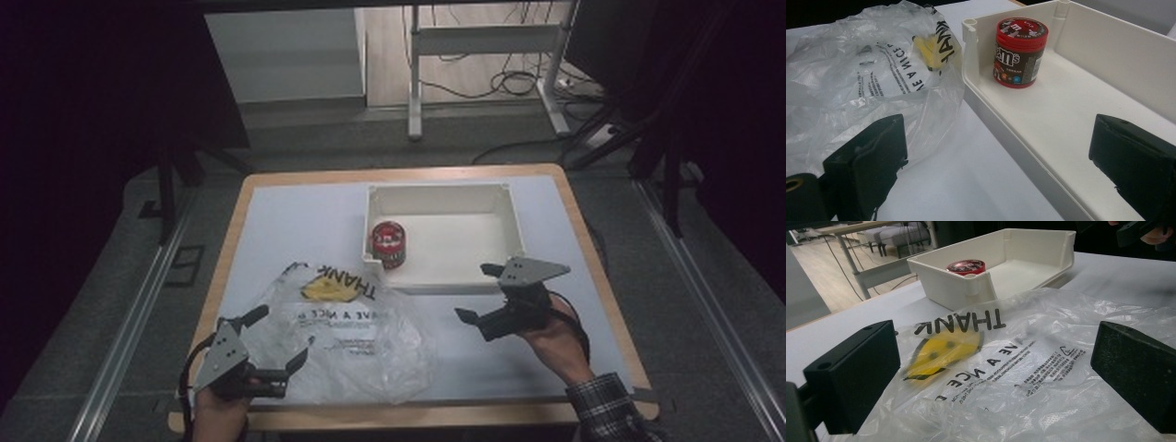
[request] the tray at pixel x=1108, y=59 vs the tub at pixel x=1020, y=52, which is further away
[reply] Of the tray at pixel x=1108, y=59 and the tub at pixel x=1020, y=52, the one with the larger depth is the tray.
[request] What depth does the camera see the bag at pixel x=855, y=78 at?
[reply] Measured from the camera, the bag at pixel x=855, y=78 is 27.0 centimetres away.
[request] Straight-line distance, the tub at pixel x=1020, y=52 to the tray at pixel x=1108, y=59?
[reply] The distance separating the tub at pixel x=1020, y=52 and the tray at pixel x=1108, y=59 is roughly 14.6 centimetres.
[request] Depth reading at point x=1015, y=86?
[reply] The estimated depth of point x=1015, y=86 from the camera is 27.6 centimetres.
